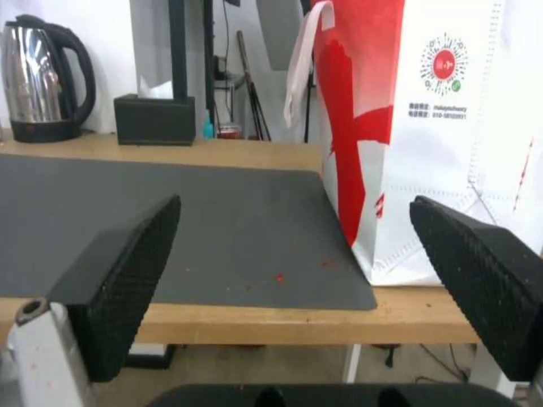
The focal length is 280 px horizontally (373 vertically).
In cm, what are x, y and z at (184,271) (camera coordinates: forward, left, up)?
(33.1, 10.3, -6.2)

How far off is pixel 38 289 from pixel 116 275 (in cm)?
30.2

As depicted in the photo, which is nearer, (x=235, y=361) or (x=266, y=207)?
(x=266, y=207)

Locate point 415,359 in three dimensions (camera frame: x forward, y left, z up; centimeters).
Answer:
(128.3, -68.1, -55.2)

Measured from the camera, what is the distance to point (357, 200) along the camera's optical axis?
33.2 cm

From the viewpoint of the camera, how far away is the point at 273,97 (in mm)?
3008

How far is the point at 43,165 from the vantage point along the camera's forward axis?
59.8 cm

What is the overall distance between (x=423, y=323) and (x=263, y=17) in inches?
75.85

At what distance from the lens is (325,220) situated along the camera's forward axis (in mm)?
463

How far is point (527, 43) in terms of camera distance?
263mm

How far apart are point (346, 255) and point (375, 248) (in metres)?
0.067

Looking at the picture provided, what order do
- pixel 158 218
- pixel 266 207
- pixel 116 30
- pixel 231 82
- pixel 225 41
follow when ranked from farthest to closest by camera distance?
1. pixel 225 41
2. pixel 231 82
3. pixel 116 30
4. pixel 266 207
5. pixel 158 218

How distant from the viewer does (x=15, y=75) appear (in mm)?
697

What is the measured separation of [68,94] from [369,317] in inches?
34.90

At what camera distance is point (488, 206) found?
293 mm

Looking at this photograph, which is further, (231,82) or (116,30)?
(231,82)

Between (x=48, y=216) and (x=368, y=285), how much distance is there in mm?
470

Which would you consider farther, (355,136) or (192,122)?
(192,122)

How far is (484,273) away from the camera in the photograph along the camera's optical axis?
8.1 cm

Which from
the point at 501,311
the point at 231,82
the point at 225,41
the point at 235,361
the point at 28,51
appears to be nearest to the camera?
the point at 501,311

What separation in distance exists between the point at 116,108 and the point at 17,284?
540 mm

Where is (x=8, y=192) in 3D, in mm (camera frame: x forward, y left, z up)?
(477, 456, 15)

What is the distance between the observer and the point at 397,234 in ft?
1.009
